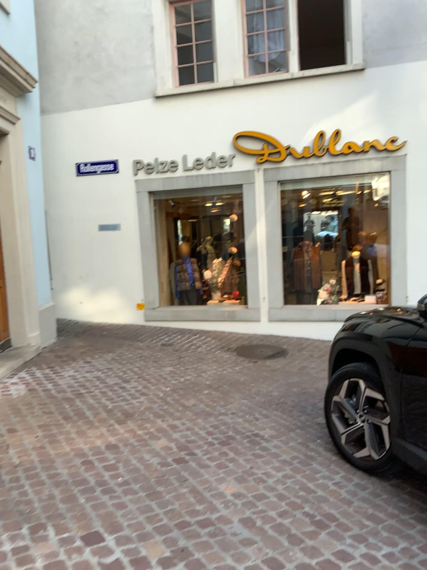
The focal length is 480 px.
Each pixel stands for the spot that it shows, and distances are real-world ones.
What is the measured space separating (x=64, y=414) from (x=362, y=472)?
2260 millimetres

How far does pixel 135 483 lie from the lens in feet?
9.03

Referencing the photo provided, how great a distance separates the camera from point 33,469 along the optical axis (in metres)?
2.85

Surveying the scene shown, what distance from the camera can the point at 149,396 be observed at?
4.33 meters

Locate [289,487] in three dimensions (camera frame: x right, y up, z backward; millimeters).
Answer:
(444, -1213, -2832)

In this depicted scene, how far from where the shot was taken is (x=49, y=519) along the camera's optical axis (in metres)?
2.36

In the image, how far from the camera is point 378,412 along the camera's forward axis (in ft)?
9.73

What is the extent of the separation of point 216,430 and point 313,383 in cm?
169

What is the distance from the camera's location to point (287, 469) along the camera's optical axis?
306 cm

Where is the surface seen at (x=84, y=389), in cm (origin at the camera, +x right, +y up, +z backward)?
(-120, -98, -441)

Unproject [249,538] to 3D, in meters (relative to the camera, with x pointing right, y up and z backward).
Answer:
(0.17, -1.23, -2.31)

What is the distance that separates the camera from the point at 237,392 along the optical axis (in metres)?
4.63

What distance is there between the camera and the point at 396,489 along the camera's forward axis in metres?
2.88

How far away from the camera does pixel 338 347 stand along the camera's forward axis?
10.7ft

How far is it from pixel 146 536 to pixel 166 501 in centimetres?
32
